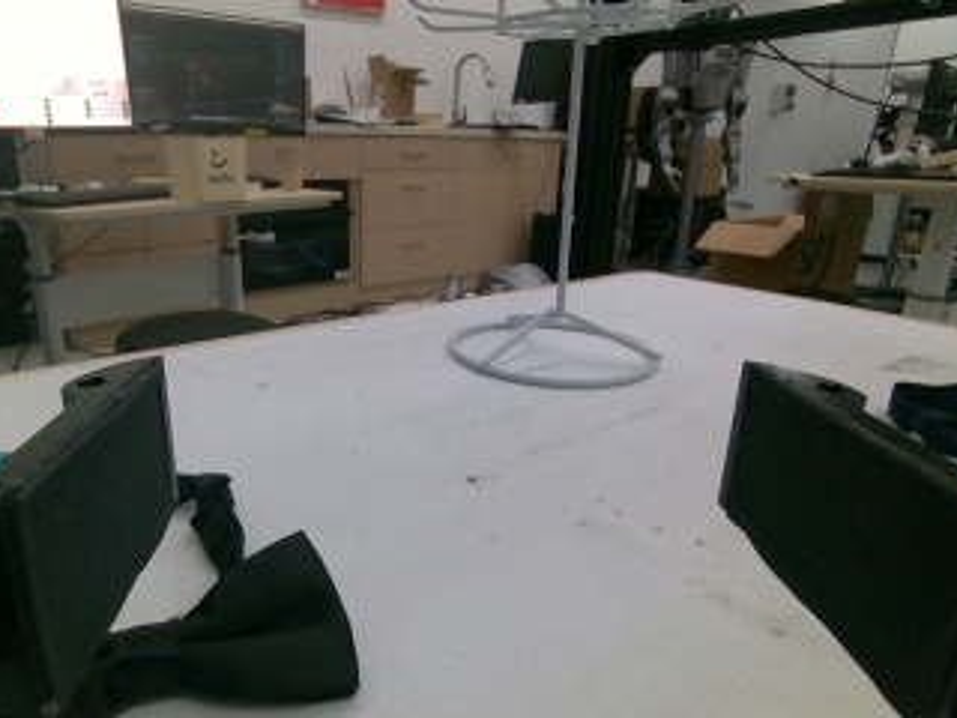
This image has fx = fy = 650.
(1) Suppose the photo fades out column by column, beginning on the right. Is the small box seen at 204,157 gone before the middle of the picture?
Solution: no
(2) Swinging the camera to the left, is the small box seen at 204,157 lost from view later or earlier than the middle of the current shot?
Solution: later
